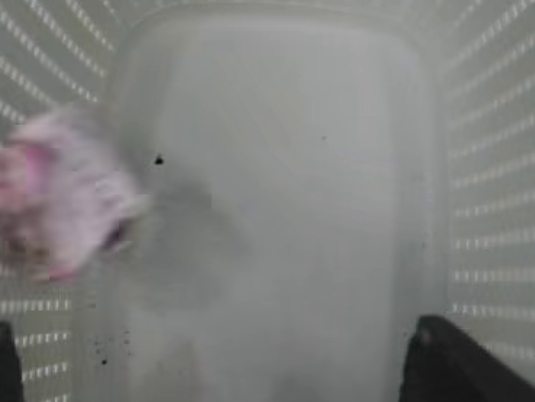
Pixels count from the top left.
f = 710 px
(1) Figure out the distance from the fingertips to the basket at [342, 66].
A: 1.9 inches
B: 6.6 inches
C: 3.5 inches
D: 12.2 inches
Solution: B
